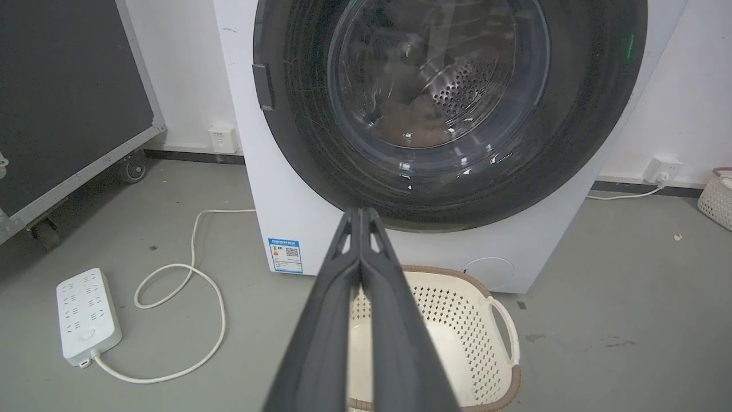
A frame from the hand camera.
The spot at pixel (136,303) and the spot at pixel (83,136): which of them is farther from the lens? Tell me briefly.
The spot at pixel (83,136) is the farther one.
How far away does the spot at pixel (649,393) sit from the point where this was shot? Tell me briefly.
Approximately 50.4 centimetres.
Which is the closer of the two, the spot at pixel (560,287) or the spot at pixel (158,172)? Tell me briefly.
The spot at pixel (560,287), I think.
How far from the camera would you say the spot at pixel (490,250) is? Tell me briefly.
58.3 centimetres, roughly.
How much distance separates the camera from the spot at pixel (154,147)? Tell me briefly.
It's roughly 118.5 centimetres from the lens.
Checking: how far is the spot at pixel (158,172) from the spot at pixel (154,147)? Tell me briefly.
Estimated: 13.8 centimetres.
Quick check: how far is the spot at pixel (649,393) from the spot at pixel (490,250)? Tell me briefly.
Estimated: 41.1 centimetres.
